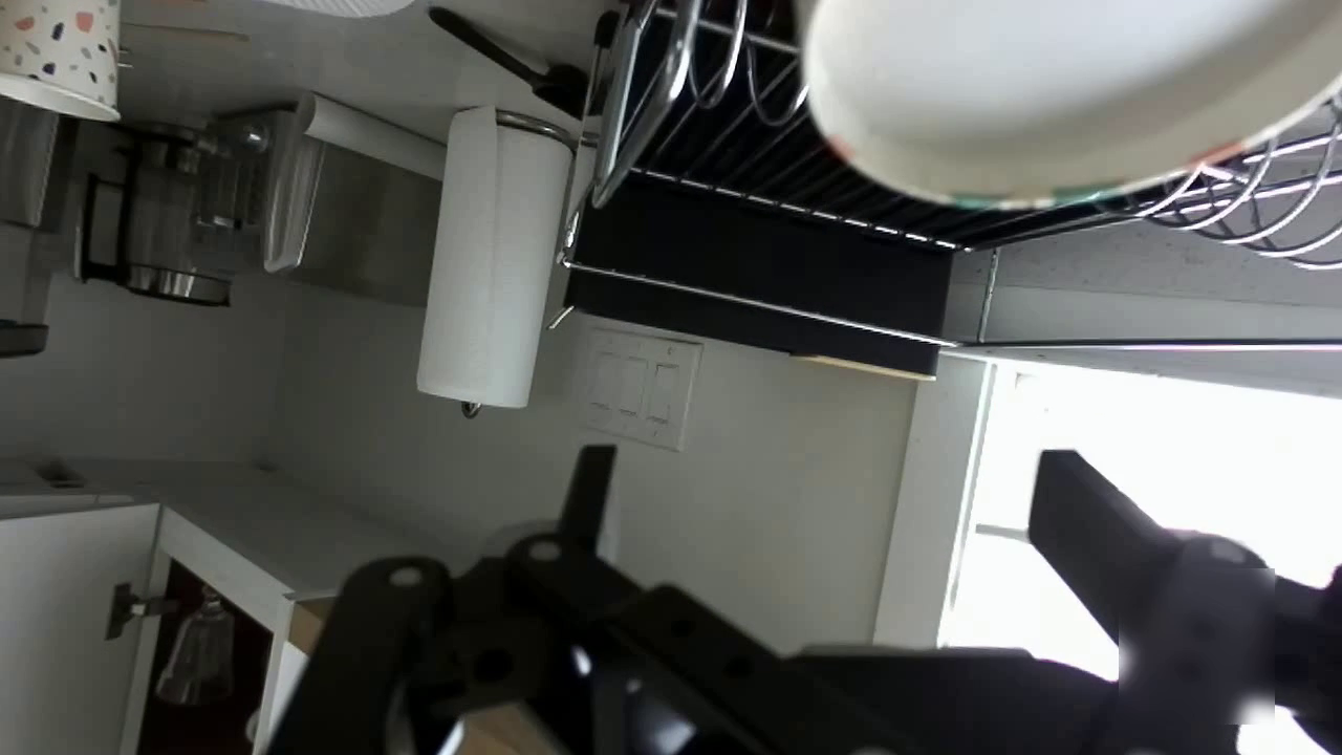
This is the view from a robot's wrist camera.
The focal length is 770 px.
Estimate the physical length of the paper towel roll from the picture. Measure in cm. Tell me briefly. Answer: Somewhere around 29.0 centimetres.
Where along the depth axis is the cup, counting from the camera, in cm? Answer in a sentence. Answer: I'd say 52.5 centimetres.
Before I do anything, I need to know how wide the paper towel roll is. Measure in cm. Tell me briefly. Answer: Just about 11.7 centimetres.
